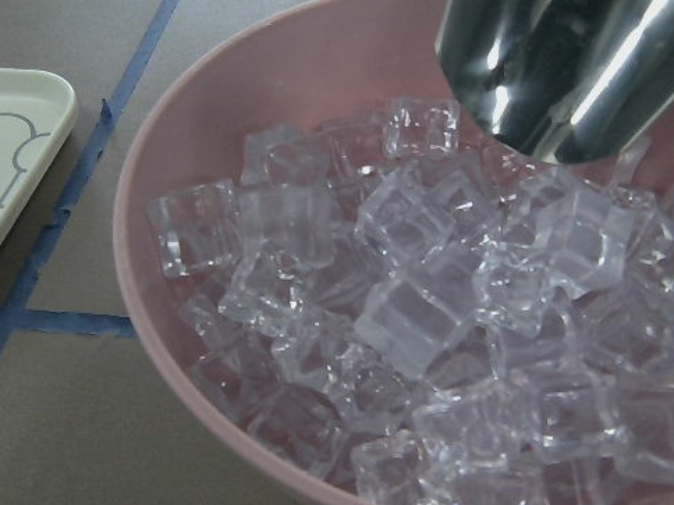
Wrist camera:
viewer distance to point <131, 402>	24 centimetres
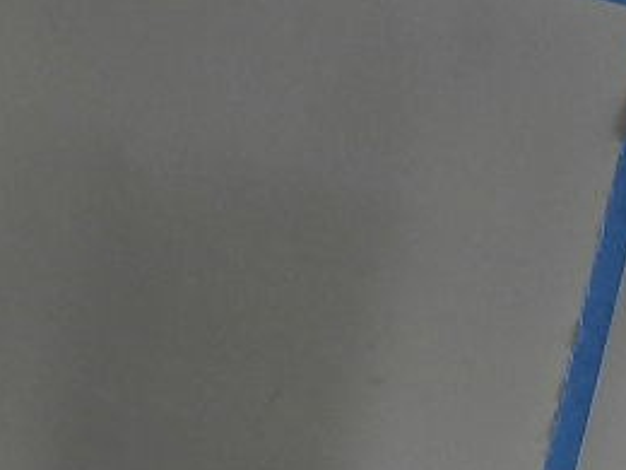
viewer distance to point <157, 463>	36 centimetres
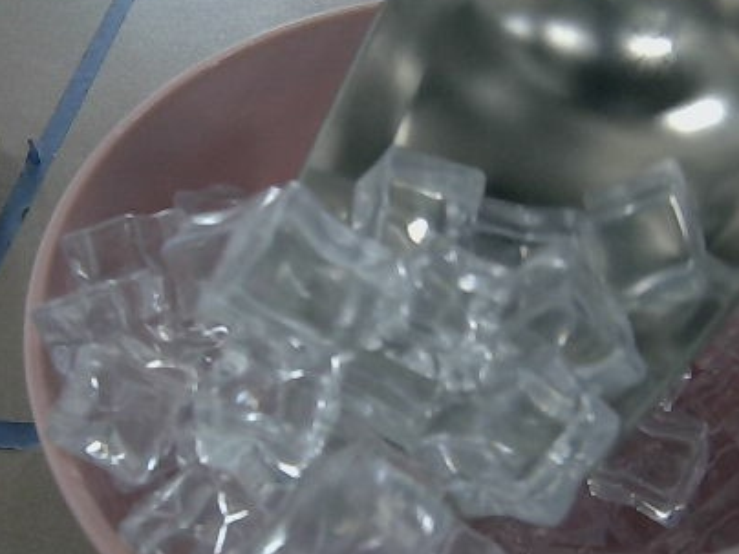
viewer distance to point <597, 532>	20 centimetres
